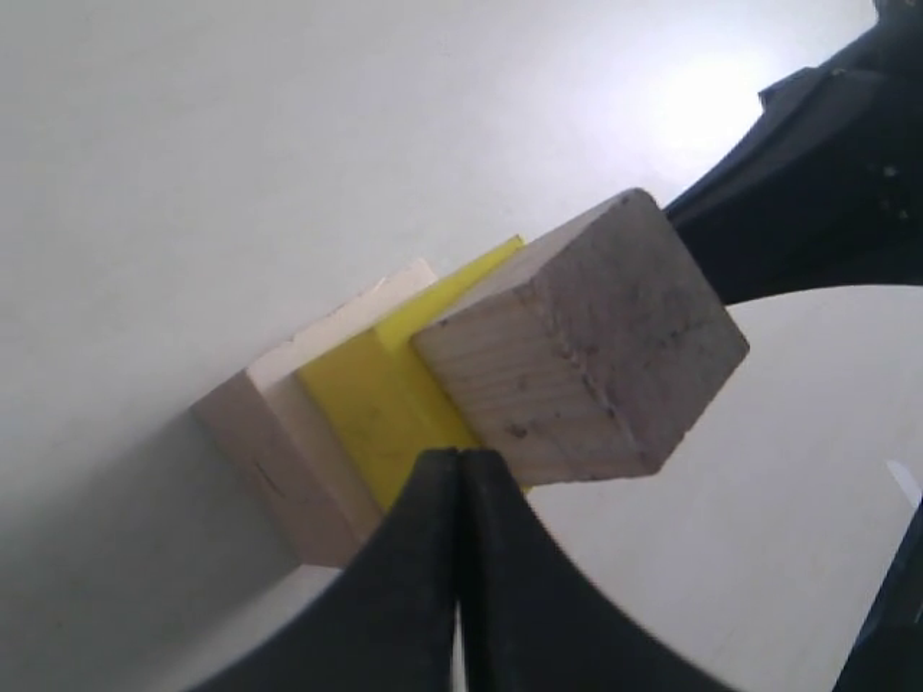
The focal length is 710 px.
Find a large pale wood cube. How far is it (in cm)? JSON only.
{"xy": [581, 359], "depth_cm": 14.1}
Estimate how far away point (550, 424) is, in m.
0.154
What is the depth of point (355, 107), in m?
0.354
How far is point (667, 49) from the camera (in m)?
0.496
